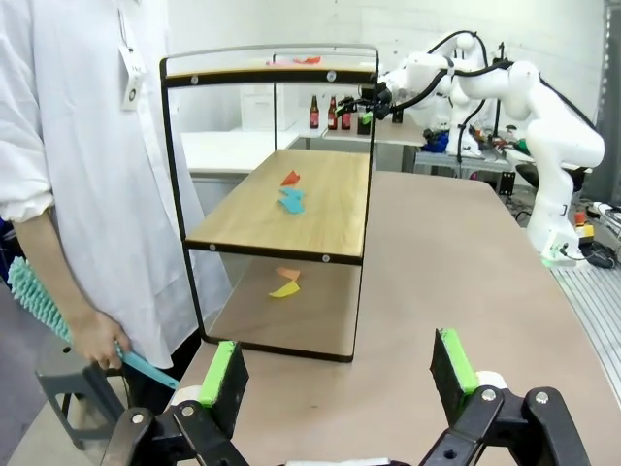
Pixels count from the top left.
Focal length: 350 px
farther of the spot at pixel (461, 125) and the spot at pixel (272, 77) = spot at pixel (461, 125)
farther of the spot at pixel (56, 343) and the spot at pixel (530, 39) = spot at pixel (530, 39)
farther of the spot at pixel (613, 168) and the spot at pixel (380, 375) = spot at pixel (613, 168)
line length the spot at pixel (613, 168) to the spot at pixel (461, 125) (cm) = 256
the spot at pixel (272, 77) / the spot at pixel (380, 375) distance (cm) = 36
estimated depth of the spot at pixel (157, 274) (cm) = 61
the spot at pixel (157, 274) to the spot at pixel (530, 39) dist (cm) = 357
